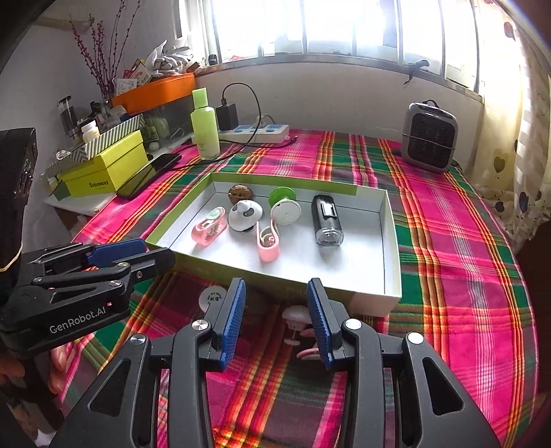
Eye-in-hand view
the depth at the white-and-pink suction hook at 297,322 in inches? -> The white-and-pink suction hook at 297,322 sits about 5.6 in away.
the depth at point 172,85 in inches? -> Point 172,85 sits about 17.5 in away.
the depth at point 363,281 in inches? -> Point 363,281 sits about 7.1 in away.
the depth at point 362,143 in inches? -> Point 362,143 sits about 17.2 in away.
the depth at point 398,189 in inches? -> Point 398,189 sits about 11.1 in away.
